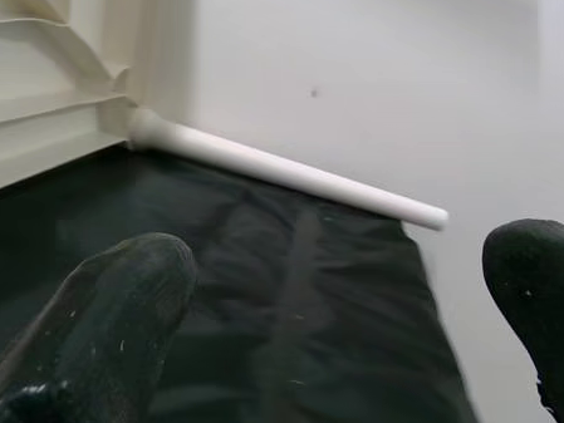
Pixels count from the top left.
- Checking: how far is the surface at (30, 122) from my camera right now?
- Approximately 40.2 centimeters.
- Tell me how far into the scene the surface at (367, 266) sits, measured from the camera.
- Approximately 42.9 centimeters.
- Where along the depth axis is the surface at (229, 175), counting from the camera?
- Approximately 56.9 centimeters.
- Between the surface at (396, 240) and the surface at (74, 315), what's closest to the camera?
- The surface at (74, 315).
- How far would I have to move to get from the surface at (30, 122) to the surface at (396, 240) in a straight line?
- Approximately 34.0 centimeters.
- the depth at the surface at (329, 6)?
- Approximately 55.3 centimeters.
